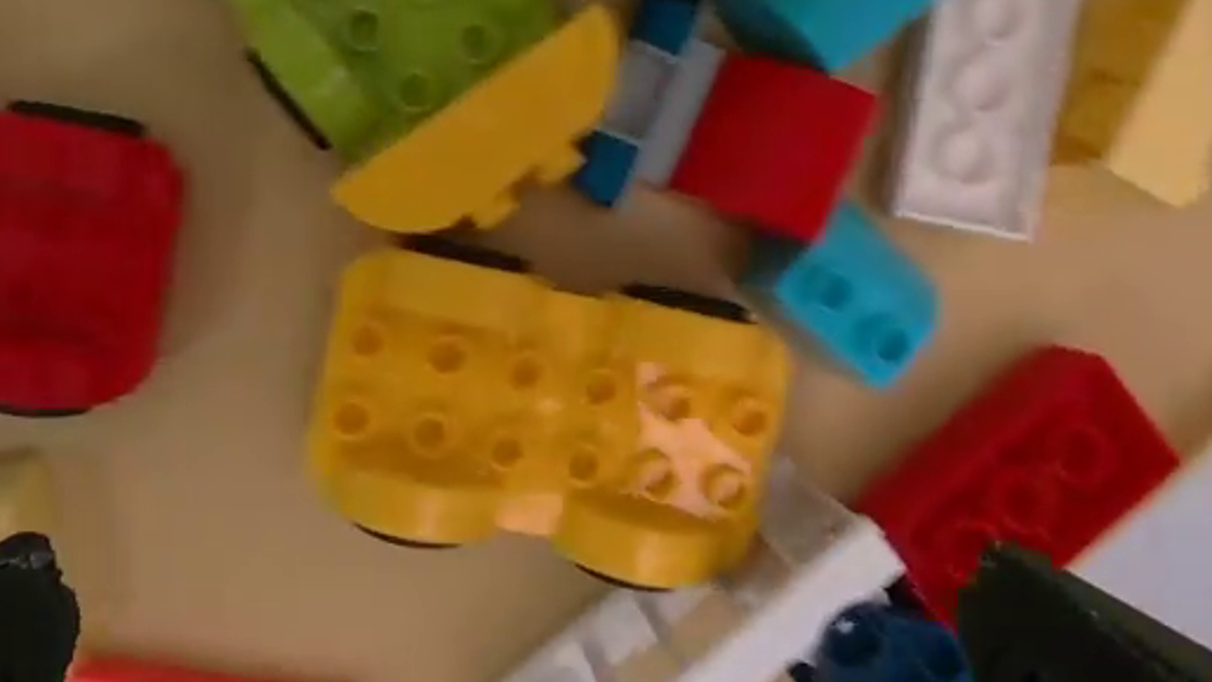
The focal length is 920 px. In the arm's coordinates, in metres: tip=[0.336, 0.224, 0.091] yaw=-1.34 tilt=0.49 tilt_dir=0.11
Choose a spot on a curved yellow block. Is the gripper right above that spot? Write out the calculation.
Curved yellow block: pixel (476, 130)
Where the gripper would land: (483, 438)
Gap right in the image: about -0.001 m
Gap up in the image: about 0.061 m
Image right, in the arm's axes = (cos(yaw), sin(yaw)) = (cos(-1.34), sin(-1.34)) = (0.229, -0.973)
Image up, in the arm's axes = (-sin(yaw), cos(yaw)) = (0.973, 0.229)
Move = gap right * image right + gap up * image up = -0.001 * (0.229, -0.973) + 0.061 * (0.973, 0.229) = (0.059, 0.015) m
Target = tip + move = (0.336, 0.224) + (0.059, 0.015) = (0.395, 0.239) m
Distance to move = sqrt(0.059^2 + 0.015^2) = 0.061 m
Lined up (within 0.02 m)? 0.061 >= 0.02, so no
